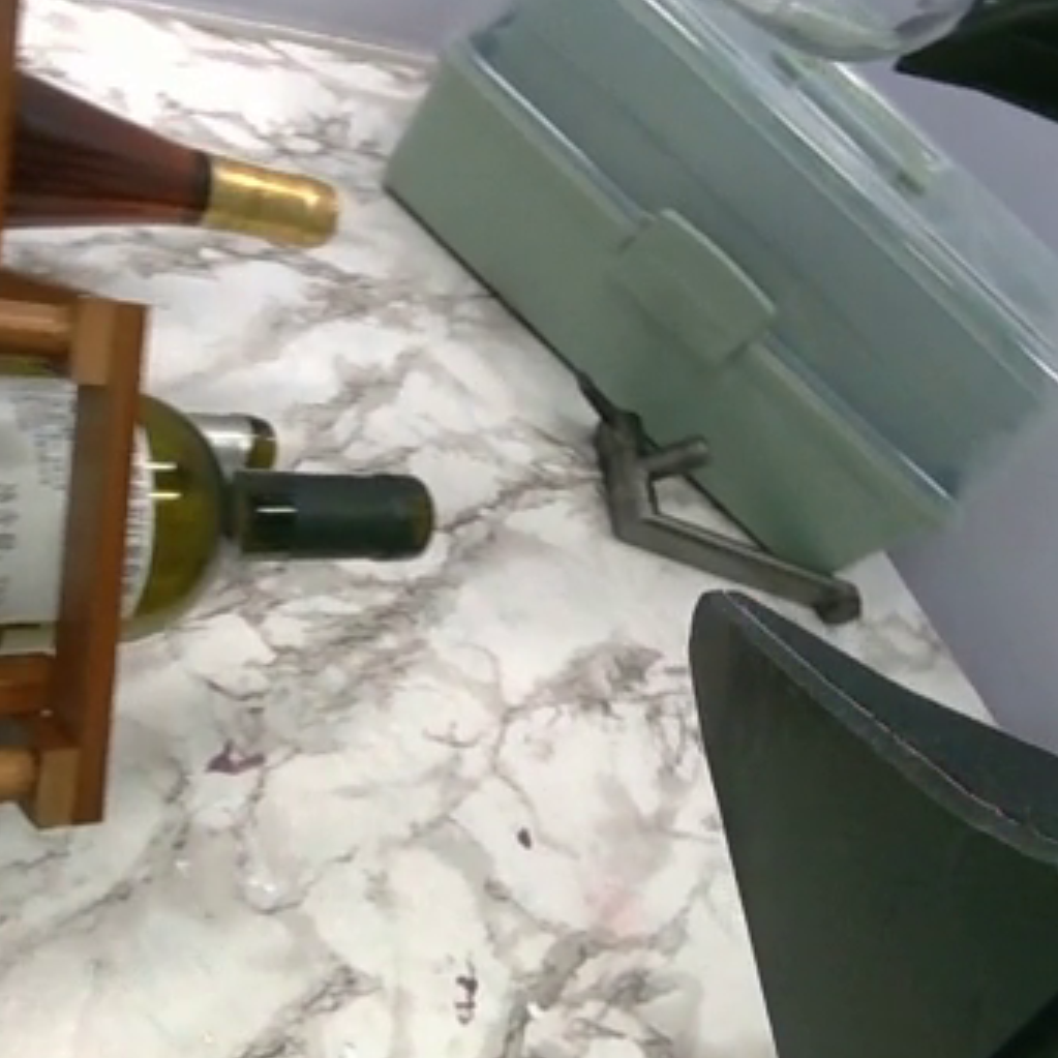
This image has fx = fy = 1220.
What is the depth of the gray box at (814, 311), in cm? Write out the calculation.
True span ≈ 39.7 cm
Edges: (502, 17), (988, 474)
Span in the image = sqrt((988 - 502)^2 + (474 - 17)^2) = 667 px
Distance from the camera = focal length * true span / span in the image = 1220 * 39.7 / 667 = 72.6 cm
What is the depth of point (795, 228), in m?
0.70
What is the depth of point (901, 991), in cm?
9.0
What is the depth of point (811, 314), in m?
0.72
